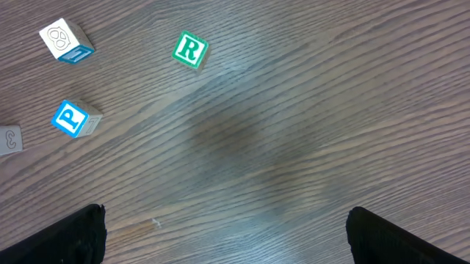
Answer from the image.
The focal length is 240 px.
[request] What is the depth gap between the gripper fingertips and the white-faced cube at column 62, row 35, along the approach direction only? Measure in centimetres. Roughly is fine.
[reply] 18
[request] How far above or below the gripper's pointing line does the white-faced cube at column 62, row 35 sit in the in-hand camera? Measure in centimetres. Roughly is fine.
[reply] 6 up
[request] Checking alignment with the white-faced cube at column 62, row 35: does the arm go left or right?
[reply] left
